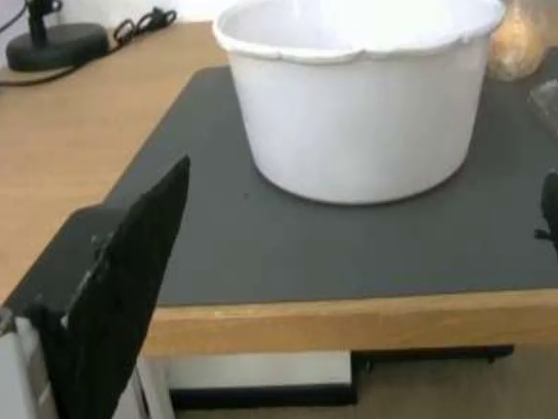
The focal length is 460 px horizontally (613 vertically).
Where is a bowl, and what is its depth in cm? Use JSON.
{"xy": [358, 72], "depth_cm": 29.1}
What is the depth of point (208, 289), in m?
0.285
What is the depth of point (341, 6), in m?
0.478
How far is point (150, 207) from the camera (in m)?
0.103
